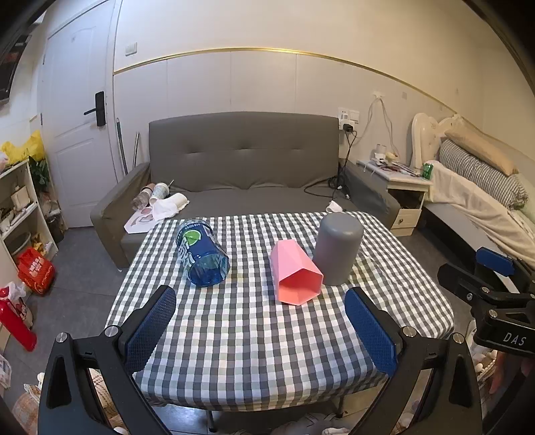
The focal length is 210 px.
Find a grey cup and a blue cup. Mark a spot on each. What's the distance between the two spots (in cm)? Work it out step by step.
Grey cup: at (338, 253), depth: about 28.0 cm
Blue cup: at (202, 256), depth: about 27.8 cm
Difference in the image plane: about 19.2 cm
Depth difference = 28.0 - 27.8 = 0.2 cm
Total distance = sqrt(difference in the image plane^2 + depth difference^2) = sqrt(19.2^2 + 0.2^2) = 19.2 cm
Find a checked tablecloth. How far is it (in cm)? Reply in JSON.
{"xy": [251, 328], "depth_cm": 24.8}
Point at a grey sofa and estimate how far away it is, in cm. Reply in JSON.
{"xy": [241, 167], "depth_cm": 114.5}
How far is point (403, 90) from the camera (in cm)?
103.2
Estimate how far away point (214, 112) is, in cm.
109.0
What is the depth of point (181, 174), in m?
1.118
